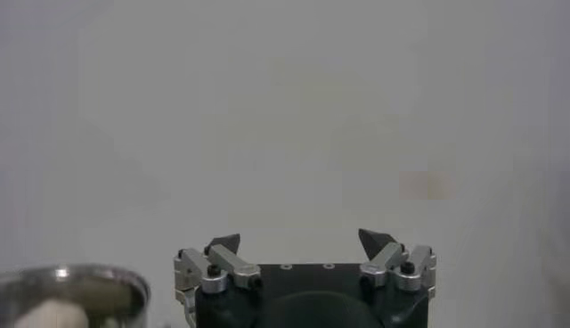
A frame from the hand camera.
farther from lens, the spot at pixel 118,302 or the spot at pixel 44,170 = spot at pixel 44,170
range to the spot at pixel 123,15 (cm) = 58.9
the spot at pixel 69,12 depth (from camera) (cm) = 60.6
